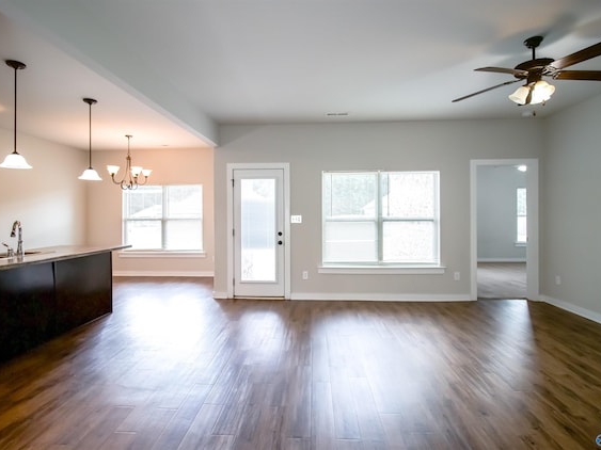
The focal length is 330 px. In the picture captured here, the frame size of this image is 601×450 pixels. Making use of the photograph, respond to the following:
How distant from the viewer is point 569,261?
4.52 meters

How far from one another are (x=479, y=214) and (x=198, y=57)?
343 inches

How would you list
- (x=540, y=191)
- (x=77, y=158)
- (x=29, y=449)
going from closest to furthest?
(x=29, y=449), (x=540, y=191), (x=77, y=158)

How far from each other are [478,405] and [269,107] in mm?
3877

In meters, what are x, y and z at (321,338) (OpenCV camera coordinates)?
(0.23, 1.21, 3.48)

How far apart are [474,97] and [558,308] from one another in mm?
3168

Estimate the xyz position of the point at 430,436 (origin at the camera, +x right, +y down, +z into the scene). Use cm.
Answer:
(77, 126, 195)

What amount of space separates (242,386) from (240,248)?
2861mm

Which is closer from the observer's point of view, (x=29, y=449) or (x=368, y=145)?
(x=29, y=449)

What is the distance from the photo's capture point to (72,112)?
13.6ft

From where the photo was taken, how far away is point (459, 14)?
2396 mm

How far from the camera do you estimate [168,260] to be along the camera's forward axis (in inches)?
277

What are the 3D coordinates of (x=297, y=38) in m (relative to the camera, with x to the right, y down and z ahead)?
(-0.03, -1.54, 2.69)

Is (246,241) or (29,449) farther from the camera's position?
(246,241)

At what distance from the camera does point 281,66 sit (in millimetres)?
3184

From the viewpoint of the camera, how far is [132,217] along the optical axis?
23.1 feet

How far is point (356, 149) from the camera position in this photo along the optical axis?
5.11 metres

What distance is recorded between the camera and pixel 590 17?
2.45 meters

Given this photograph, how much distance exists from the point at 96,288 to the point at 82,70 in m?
2.62

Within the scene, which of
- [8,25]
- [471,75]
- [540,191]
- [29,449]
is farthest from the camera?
[540,191]

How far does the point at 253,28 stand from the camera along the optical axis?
100 inches

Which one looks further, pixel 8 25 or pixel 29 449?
pixel 8 25

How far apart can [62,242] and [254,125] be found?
180 inches
